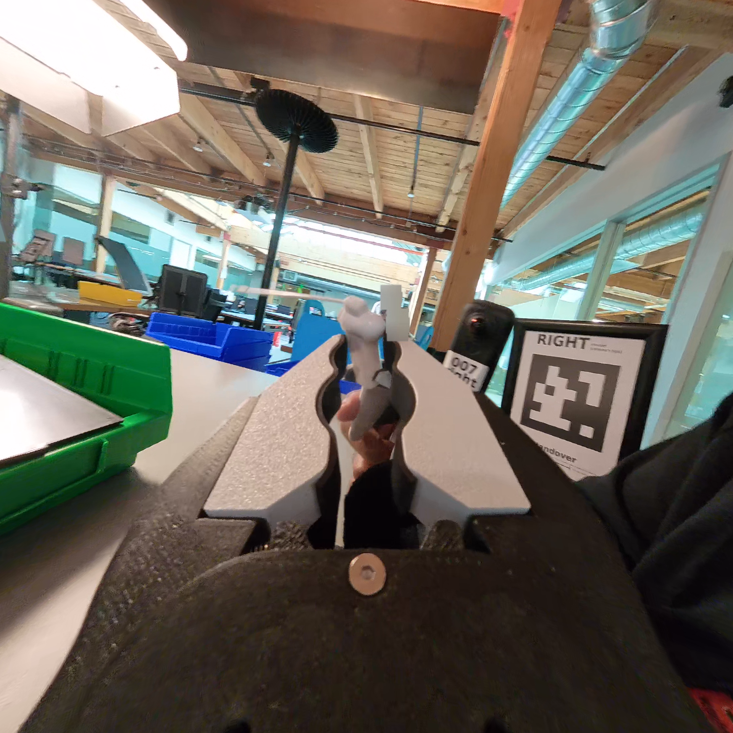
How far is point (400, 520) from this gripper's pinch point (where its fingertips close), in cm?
8.4

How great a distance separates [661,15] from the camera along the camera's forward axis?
5.102 ft

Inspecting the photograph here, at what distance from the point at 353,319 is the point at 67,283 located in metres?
5.980

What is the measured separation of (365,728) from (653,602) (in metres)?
0.322

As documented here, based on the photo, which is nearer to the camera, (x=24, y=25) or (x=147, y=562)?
(x=147, y=562)

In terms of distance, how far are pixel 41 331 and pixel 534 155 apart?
314.1cm

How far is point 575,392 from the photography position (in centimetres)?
56.3

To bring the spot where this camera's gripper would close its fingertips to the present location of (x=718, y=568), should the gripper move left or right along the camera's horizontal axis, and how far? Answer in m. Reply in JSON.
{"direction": "right", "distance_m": 0.236}

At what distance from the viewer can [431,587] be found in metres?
0.048

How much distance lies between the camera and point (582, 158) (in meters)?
3.356

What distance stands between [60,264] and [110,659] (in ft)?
19.839

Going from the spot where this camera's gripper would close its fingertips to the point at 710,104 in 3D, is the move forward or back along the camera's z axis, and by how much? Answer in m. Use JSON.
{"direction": "forward", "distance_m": 1.741}

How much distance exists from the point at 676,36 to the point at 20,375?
2.922 meters

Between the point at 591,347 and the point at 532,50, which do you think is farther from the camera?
the point at 532,50

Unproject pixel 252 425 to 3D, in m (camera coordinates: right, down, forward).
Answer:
(-0.031, 0.016, 0.084)

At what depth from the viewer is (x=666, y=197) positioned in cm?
213.4

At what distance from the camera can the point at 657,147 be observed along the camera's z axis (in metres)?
2.260

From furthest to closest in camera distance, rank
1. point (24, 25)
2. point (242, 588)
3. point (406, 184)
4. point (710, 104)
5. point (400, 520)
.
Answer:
point (406, 184) > point (710, 104) > point (24, 25) > point (400, 520) > point (242, 588)

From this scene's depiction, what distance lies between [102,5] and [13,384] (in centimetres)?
48.4

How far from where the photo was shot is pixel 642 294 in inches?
156.41

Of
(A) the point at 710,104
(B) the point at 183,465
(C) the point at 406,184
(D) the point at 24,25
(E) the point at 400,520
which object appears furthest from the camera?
(C) the point at 406,184

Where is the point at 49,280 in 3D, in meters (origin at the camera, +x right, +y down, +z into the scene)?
(-4.304, -1.162, 4.170)

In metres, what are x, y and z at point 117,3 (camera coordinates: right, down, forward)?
(-0.320, -0.467, 0.395)

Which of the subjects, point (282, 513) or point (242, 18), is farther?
point (242, 18)

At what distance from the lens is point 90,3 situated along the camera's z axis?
1.206ft

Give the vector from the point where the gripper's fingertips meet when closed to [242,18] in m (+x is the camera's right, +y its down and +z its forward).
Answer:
(-0.777, -2.166, 1.775)

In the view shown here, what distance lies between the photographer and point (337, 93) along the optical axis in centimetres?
322.7
